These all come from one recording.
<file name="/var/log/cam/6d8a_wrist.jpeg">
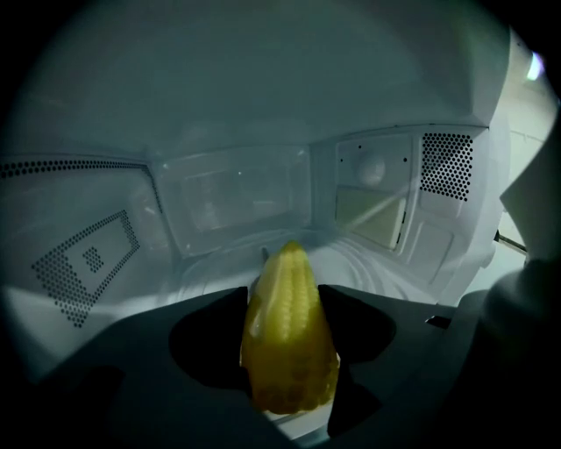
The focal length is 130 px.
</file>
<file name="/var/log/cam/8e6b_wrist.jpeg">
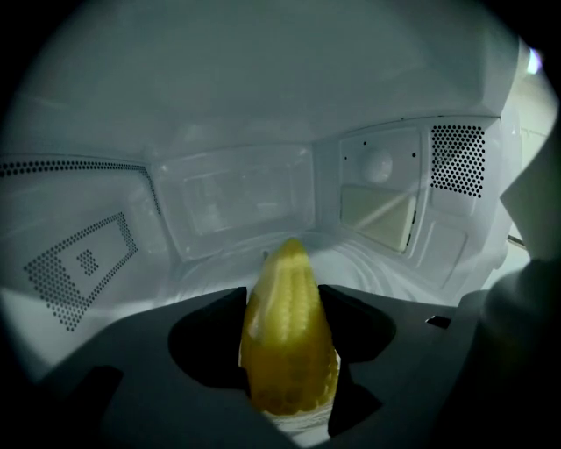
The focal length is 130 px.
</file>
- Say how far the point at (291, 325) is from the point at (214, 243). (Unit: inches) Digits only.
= 8.4
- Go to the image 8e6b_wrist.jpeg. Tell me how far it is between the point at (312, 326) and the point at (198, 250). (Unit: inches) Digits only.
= 9.1
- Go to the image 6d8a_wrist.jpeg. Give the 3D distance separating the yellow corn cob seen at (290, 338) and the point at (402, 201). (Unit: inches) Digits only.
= 6.6
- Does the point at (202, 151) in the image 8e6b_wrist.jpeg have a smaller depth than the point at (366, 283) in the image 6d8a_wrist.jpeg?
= Nope
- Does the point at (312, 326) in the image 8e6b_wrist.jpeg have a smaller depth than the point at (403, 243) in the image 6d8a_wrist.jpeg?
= Yep
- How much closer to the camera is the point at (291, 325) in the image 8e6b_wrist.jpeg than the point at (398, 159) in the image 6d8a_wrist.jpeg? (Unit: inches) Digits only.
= 1.9
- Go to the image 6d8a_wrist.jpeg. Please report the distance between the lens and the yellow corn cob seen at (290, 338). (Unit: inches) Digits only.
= 2.5
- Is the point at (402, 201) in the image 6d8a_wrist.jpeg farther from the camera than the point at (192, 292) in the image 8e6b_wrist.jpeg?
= Nope
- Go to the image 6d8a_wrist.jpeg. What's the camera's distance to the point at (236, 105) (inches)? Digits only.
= 4.2
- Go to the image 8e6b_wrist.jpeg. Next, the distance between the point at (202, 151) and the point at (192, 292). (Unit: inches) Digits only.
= 8.4
